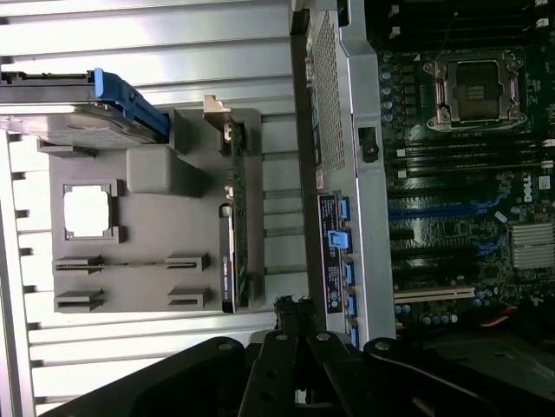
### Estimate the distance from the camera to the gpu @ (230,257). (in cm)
27.8 cm

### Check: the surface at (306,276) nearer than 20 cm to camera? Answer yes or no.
no

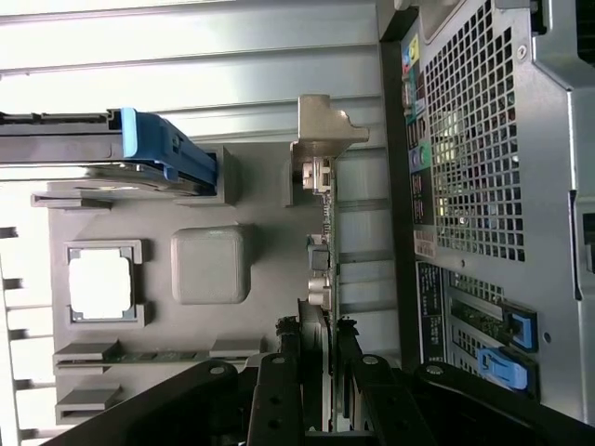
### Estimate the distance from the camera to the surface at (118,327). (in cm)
26.5 cm

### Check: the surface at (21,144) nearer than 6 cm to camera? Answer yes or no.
no

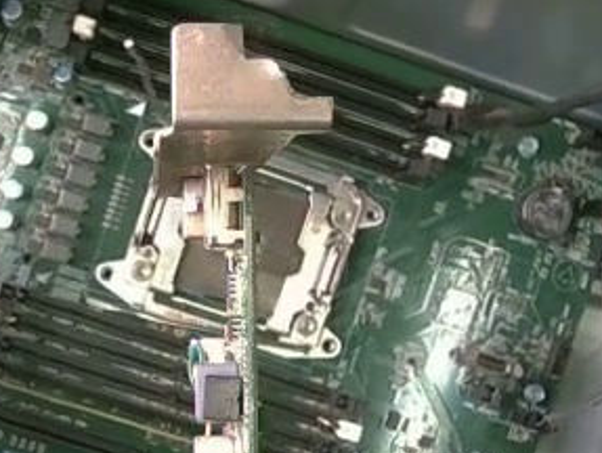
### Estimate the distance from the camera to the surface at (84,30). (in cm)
30.9 cm

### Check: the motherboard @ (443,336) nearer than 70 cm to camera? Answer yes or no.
yes

